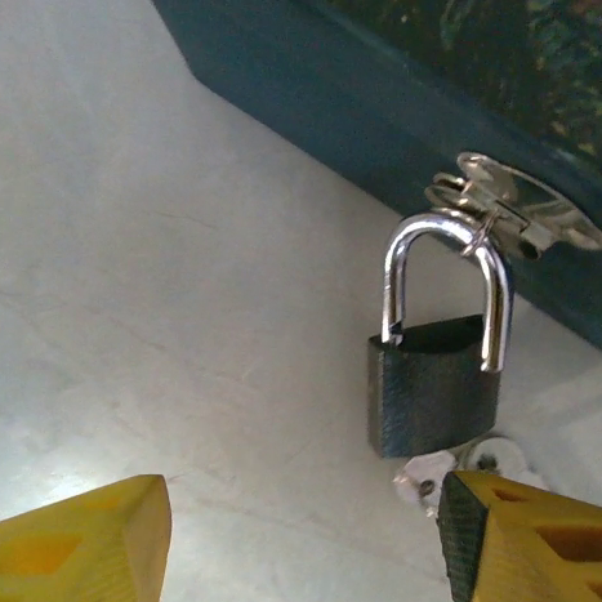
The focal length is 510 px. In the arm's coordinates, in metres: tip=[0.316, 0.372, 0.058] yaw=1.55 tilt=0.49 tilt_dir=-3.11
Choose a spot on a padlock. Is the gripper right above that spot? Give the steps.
Padlock: pixel (433, 373)
Spot straight below the gripper: (308, 449)
Gap right in the image ≈ 0.028 m
Gap up in the image ≈ 0.022 m
Image right, in the arm's axes = (cos(yaw), sin(yaw)) = (cos(1.55), sin(1.55)) = (0.021, 1.000)
Image up, in the arm's axes = (-sin(yaw), cos(yaw)) = (-1.000, 0.021)
Move = gap right · image right + gap up · image up = 0.028 · (0.021, 1.000) + 0.022 · (-1.000, 0.021) = (-0.021, 0.028) m
Goal = tip + move = (0.316, 0.372) + (-0.021, 0.028) = (0.295, 0.400) m
Length of the move = √((-0.021)² + 0.028²) = 0.035 m
Lined up (within 0.02 m)? 0.035 ≥ 0.02, so no
